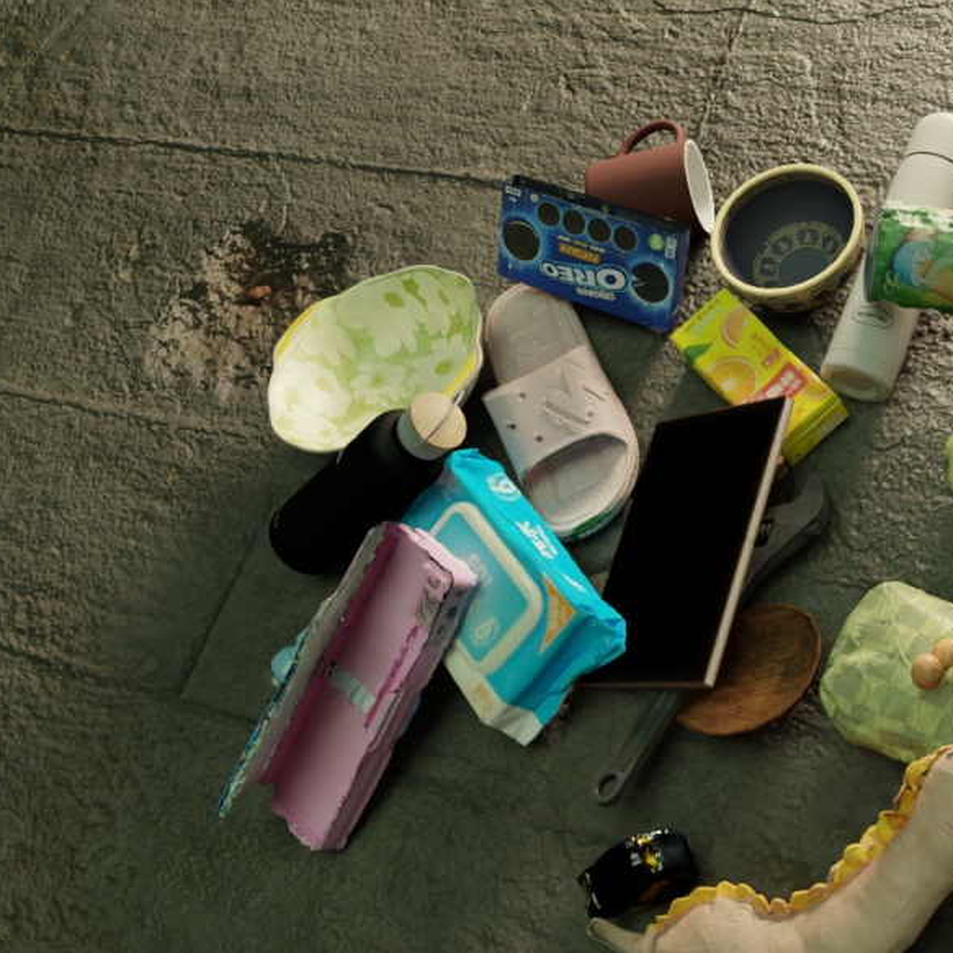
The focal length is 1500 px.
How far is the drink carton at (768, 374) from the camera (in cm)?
108.9
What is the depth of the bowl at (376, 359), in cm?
117.8
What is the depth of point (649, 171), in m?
1.14
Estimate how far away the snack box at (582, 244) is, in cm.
114.5
